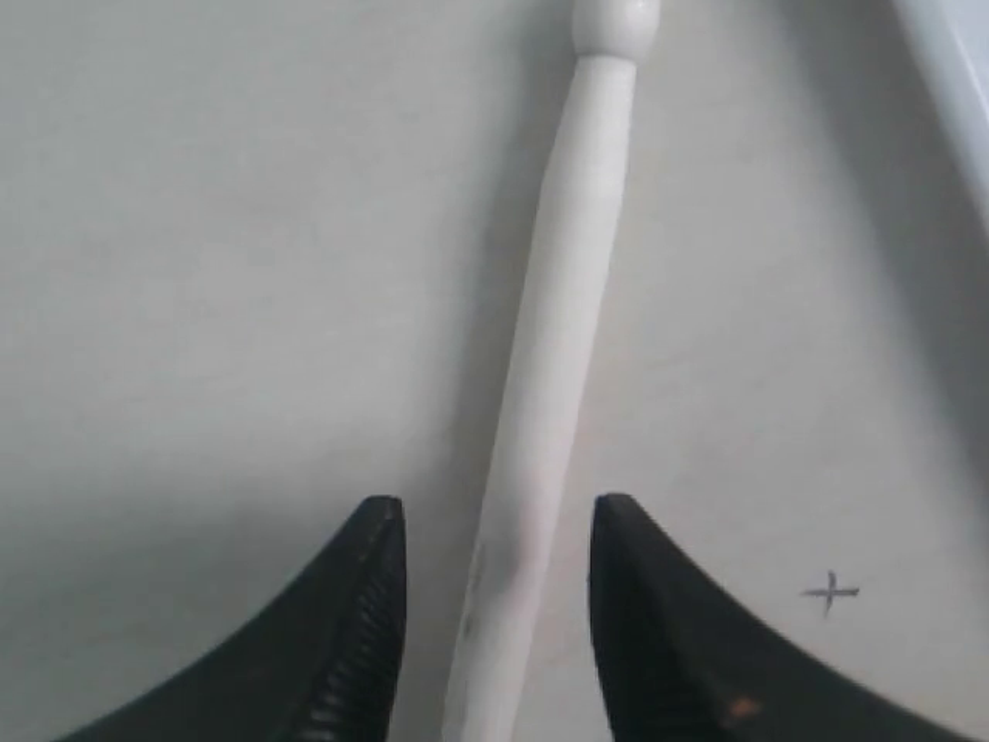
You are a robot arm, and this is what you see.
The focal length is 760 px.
the stick along-axis offset from the jaw tips ... 1 in
lateral correction for the stick ... Right
gripper line to the stick, vertical (wrist cam) ... Up: 1 in
